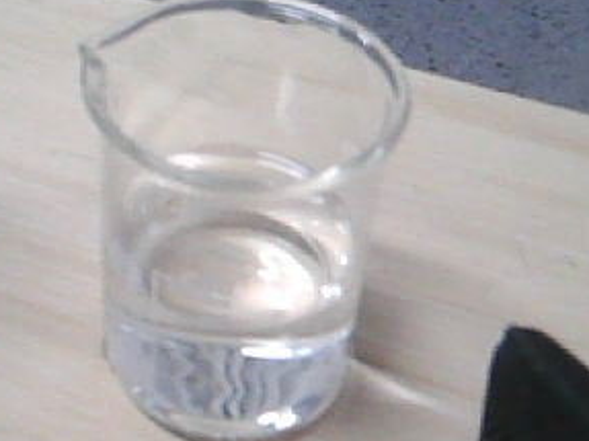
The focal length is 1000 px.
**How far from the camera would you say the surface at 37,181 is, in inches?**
8.4 inches

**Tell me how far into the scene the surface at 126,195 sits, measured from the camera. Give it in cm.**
14.2 centimetres

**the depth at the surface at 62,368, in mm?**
179 millimetres

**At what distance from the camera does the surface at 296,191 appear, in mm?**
137 millimetres

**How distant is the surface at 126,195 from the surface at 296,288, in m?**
0.030 metres

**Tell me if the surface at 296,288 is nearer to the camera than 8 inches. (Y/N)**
Y

